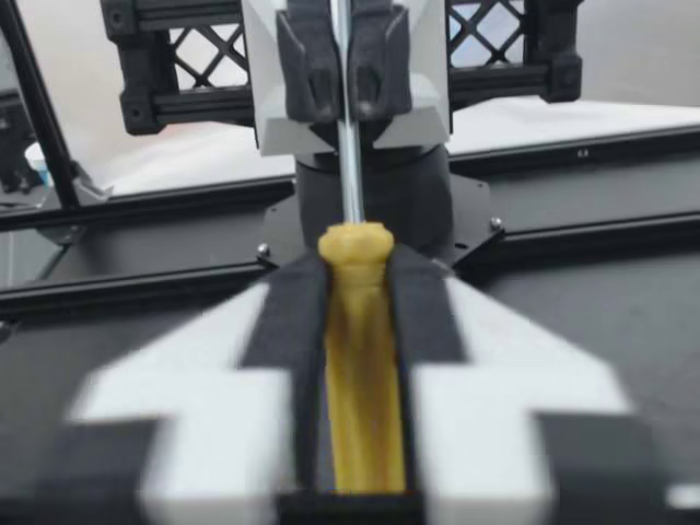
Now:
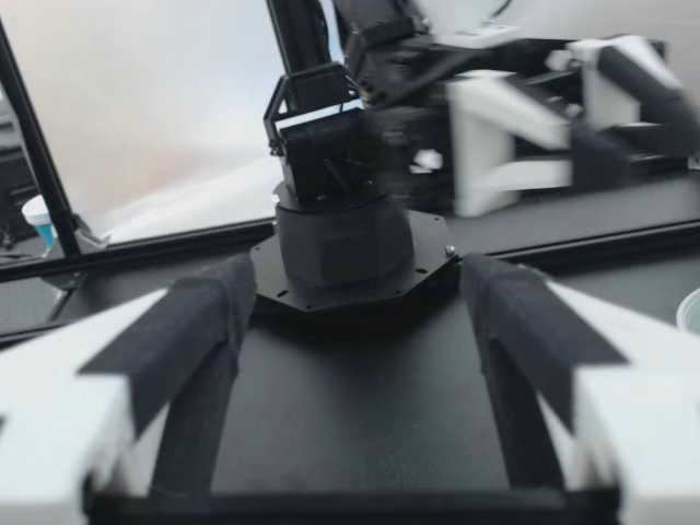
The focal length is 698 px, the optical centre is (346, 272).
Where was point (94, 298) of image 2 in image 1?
[95, 255]
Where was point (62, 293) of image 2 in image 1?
[58, 248]
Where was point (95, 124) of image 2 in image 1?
[99, 60]
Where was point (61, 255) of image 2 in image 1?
[58, 206]
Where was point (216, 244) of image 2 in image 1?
[228, 202]
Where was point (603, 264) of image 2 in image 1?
[672, 248]
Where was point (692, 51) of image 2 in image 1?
out of view
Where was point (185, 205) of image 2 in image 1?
[197, 156]
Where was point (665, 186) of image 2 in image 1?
out of view
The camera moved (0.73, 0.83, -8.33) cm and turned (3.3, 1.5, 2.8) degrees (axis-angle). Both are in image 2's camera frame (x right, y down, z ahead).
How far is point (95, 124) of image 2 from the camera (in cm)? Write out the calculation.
In image 1: (99, 60)
Lens distortion: small
Corrected for the turn = (99, 60) rotated by (-3.3, -1.5, -2.8) degrees = (73, 114)
Shift in x = 73 - 95 = -22 px
Pixels from centre = 73 - 346 = -273 px
Depth = (focal length · move right - pixels from centre · move ahead) / shift = (698 · 0.73 - (-273) · (-8.33)) / (-22) = (509.54 - 2274.09) / (-22) = -1764.55 / (-22) = 80.2 cm
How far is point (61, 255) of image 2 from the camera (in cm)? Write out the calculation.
In image 1: (58, 206)
Lens distortion: small
Corrected for the turn = (58, 206) rotated by (-3.3, -1.5, -2.8) degrees = (35, 261)
Shift in x = 35 - 61 = -26 px
Pixels from centre = 35 - 346 = -311 px
Depth = (focal length · move right - pixels from centre · move ahead) / shift = (698 · 0.73 - (-311) · (-8.33)) / (-26) = (509.54 - 2590.63) / (-26) = -2081.09 / (-26) = 80.0 cm
